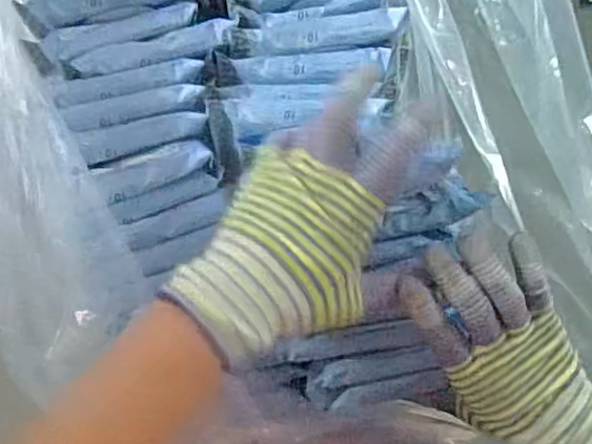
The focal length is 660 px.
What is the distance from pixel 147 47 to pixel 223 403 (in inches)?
10.00

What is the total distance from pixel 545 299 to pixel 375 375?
0.401 ft

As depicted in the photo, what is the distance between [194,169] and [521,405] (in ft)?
0.874

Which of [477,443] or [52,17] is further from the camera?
[52,17]

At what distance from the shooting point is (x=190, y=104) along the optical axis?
0.474m

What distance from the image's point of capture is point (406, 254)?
1.359ft

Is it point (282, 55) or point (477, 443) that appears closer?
point (477, 443)

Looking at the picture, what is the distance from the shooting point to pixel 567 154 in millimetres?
421

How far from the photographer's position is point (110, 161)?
0.469m

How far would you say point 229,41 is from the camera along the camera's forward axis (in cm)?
48.3

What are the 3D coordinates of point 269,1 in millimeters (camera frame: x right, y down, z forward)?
(-18, -159, 488)

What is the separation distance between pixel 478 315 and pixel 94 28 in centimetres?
33.0

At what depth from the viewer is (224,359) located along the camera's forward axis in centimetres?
33.6

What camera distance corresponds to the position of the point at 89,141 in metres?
0.463

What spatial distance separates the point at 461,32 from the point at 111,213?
0.275 meters

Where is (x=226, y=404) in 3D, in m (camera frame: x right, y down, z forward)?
(-0.044, 0.117, 0.413)

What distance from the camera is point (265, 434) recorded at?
413 millimetres

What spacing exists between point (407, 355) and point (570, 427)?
0.366 ft

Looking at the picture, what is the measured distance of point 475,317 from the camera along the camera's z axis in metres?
0.387

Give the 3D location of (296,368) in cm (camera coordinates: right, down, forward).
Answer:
(0.0, 10.0, 43.7)
